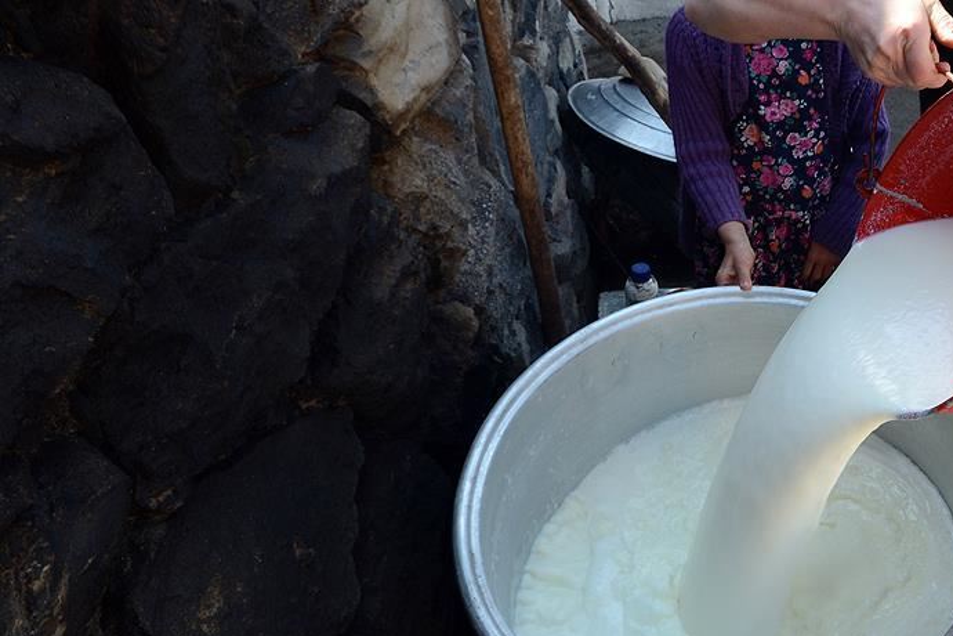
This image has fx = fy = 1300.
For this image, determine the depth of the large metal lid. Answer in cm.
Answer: 356
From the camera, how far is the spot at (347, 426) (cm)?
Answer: 221
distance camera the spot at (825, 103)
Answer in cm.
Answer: 266
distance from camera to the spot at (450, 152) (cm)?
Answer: 244
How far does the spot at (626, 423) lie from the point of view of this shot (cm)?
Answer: 276
